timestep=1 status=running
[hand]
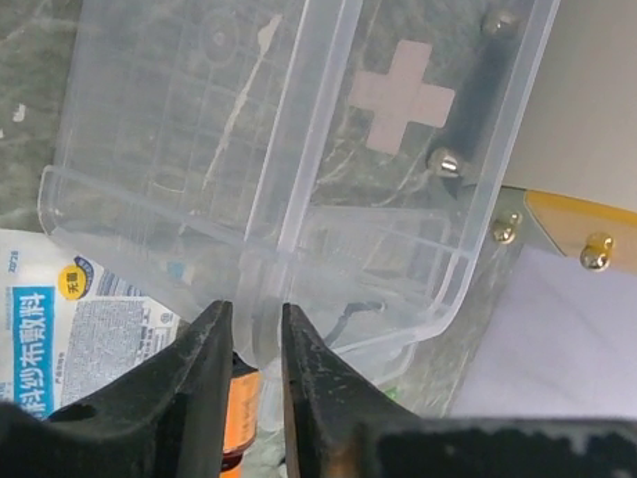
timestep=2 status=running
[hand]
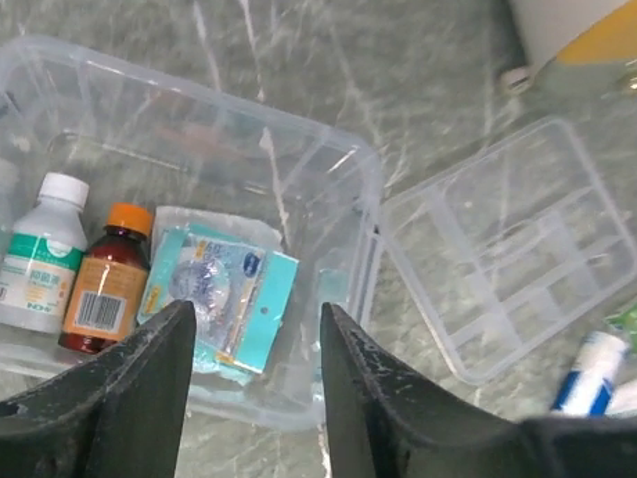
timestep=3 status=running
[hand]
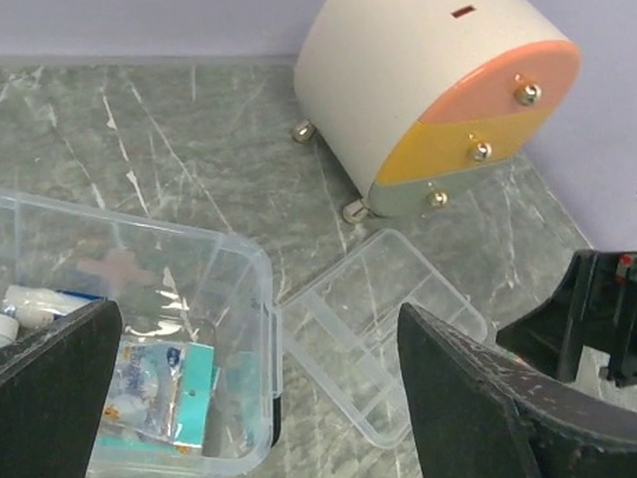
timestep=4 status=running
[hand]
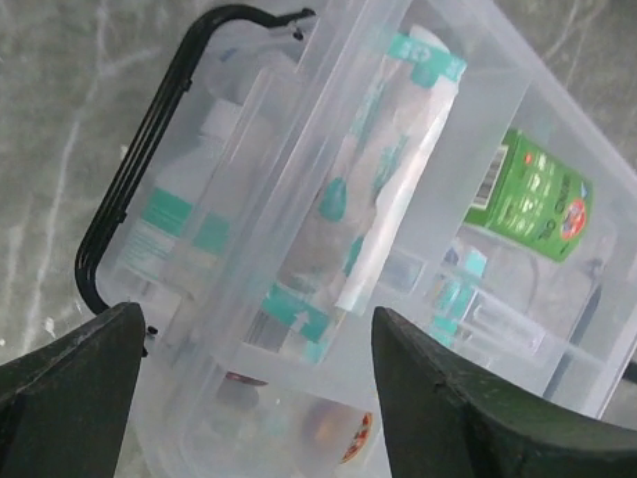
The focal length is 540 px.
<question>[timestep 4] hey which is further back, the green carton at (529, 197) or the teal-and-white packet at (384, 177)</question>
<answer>the green carton</answer>
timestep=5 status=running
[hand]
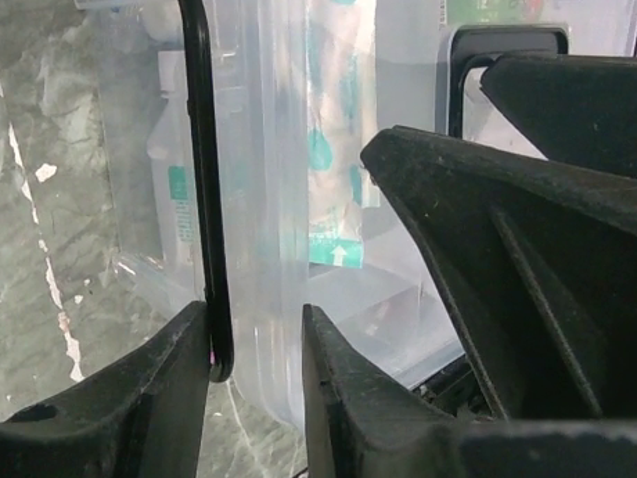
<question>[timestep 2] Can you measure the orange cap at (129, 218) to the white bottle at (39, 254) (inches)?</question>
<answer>2.4 inches</answer>
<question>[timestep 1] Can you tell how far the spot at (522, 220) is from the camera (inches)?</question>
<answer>17.9 inches</answer>
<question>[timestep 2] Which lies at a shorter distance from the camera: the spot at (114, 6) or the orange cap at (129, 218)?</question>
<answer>the orange cap at (129, 218)</answer>
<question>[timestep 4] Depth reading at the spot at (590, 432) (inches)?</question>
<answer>2.7 inches</answer>
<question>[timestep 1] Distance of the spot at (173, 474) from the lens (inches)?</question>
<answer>2.4 inches</answer>
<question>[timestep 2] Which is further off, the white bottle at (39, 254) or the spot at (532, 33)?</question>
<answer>the spot at (532, 33)</answer>
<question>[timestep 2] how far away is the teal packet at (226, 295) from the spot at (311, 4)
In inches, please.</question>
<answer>10.2 inches</answer>
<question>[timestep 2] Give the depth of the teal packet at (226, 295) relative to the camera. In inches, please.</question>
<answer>14.0 inches</answer>
